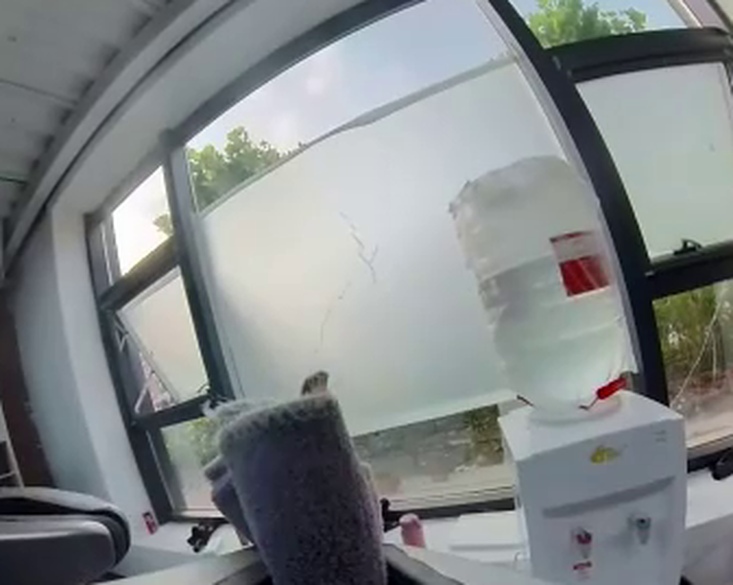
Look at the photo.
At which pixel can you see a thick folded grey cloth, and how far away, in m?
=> 306,494, 0.06 m
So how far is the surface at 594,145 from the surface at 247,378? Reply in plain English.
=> The surface at 594,145 and the surface at 247,378 sit about 1.69 m from each other.
